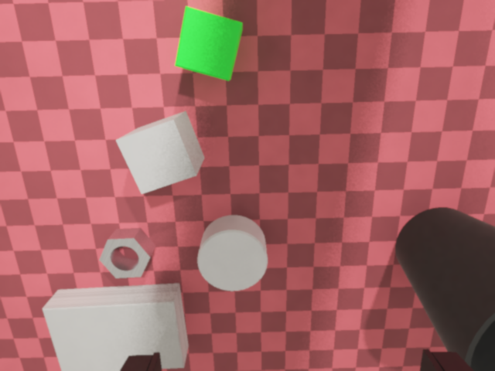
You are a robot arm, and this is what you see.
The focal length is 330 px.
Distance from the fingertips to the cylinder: 13.3 cm.
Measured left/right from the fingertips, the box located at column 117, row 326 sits 11.2 cm to the left.
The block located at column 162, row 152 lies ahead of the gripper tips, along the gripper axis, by 10.8 cm.
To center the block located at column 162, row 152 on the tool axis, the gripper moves 6.3 cm to the left and 4.3 cm up.
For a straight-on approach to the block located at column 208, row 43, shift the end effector 3.5 cm to the left and 10.2 cm up.
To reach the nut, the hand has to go left.
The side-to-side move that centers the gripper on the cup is 9.8 cm to the right.
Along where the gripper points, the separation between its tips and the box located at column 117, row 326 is 13.0 cm.
